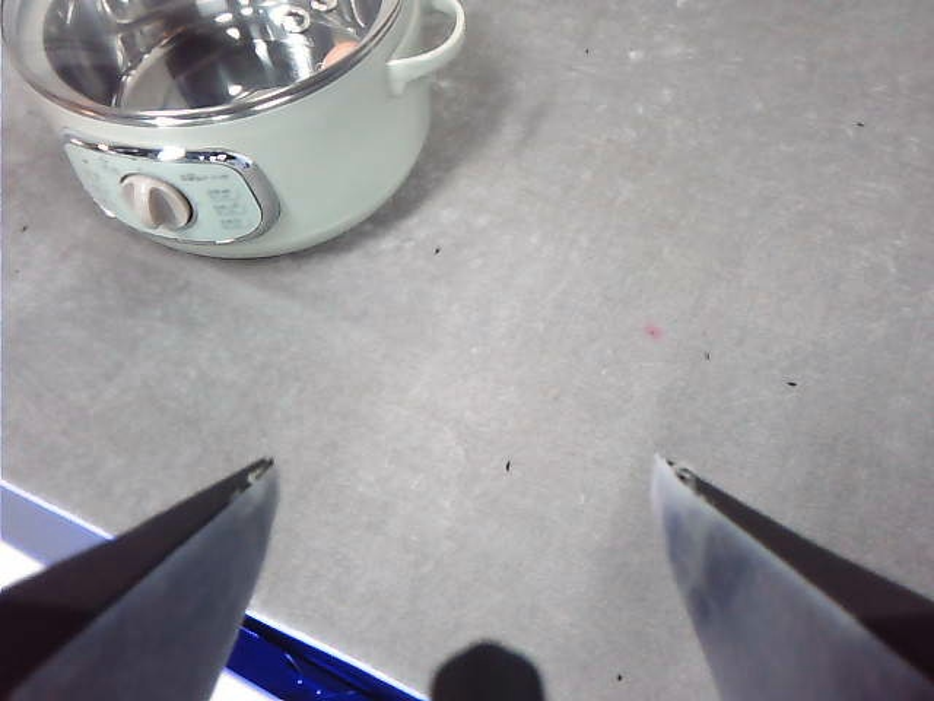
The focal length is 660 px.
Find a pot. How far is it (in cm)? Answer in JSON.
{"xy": [279, 175], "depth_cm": 37.3}
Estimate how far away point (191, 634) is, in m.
0.095
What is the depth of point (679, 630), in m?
0.344
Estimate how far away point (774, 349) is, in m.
0.420
